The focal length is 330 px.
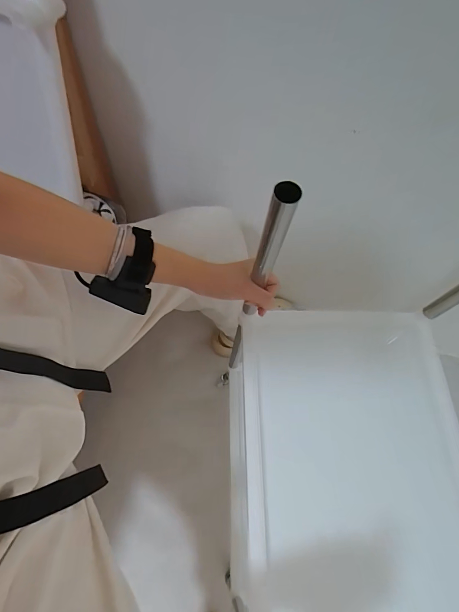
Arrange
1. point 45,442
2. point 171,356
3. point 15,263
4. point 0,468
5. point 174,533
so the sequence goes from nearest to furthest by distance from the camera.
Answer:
point 0,468 → point 45,442 → point 15,263 → point 174,533 → point 171,356

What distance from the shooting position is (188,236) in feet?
2.006

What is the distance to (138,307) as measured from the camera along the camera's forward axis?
407 millimetres

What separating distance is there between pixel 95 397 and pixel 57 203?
654 millimetres

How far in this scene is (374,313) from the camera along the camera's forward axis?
53.1 centimetres

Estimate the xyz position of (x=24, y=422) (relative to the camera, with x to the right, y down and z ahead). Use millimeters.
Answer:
(-206, 116, 335)

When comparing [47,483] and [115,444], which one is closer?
[47,483]

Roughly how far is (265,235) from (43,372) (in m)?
0.279

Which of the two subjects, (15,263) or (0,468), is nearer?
(0,468)

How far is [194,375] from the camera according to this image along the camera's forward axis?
38.40 inches

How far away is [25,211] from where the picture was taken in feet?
0.950

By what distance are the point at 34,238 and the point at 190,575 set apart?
2.604 ft

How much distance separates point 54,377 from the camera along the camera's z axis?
381 millimetres

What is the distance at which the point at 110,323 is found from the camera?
479 mm

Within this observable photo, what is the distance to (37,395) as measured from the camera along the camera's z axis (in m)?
0.351

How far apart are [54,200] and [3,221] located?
0.049 metres

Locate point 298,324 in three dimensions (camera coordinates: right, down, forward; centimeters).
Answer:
(10.8, 2.8, 52.2)

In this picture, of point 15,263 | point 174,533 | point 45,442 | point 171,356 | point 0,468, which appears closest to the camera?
point 0,468

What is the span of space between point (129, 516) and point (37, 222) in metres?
0.732

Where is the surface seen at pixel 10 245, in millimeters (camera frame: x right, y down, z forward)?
(-193, -53, 294)

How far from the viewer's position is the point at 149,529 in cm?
76.4

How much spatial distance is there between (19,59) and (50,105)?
0.052 meters

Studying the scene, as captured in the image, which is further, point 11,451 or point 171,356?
point 171,356
